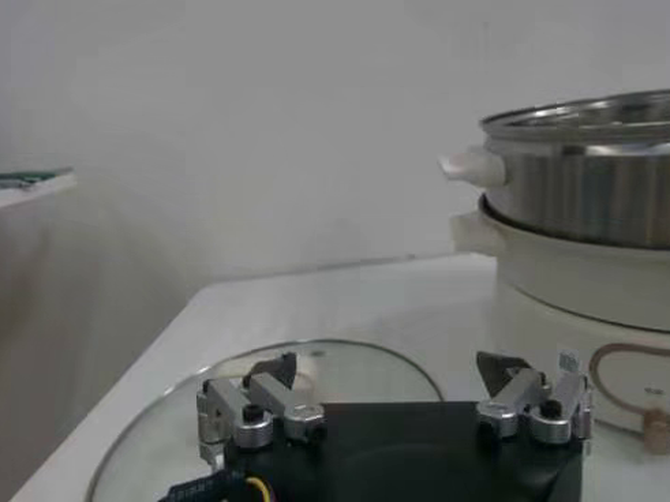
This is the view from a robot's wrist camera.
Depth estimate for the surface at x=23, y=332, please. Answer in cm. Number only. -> 81.8
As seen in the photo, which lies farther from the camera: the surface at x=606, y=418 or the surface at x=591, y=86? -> surface at x=591, y=86
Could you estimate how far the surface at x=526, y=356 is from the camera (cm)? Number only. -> 35.1
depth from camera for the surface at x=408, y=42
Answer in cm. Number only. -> 60.7
